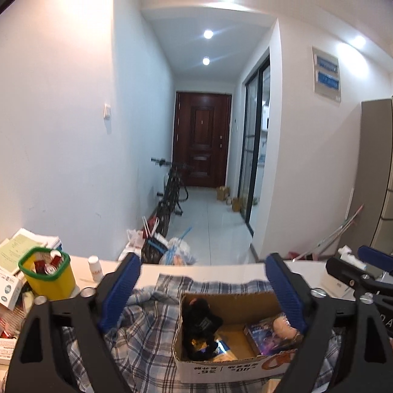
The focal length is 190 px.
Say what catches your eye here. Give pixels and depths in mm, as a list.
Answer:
- plaid shirt [146, 320]: 275 mm

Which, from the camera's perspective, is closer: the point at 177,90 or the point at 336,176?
the point at 336,176

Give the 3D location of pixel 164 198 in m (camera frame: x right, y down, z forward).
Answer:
(-0.353, 0.017, 2.041)

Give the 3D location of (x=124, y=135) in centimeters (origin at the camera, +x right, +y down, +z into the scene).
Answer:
(-60.5, -51.7, 143.3)

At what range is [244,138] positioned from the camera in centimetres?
284.2

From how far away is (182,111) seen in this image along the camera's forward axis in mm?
3711

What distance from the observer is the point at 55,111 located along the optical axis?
1.925 ft

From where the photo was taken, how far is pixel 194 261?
1.64 metres

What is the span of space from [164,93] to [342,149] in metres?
2.57

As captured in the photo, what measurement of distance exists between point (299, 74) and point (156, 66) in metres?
1.70

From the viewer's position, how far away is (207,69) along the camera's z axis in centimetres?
281.0

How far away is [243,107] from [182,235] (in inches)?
90.34

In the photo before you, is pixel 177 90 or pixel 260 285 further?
pixel 177 90

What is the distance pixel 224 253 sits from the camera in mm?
1845

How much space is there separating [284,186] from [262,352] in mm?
1390

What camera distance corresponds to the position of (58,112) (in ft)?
2.00

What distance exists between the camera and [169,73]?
269.6 cm

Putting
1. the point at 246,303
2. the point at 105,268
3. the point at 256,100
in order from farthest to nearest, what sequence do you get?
the point at 256,100 → the point at 105,268 → the point at 246,303
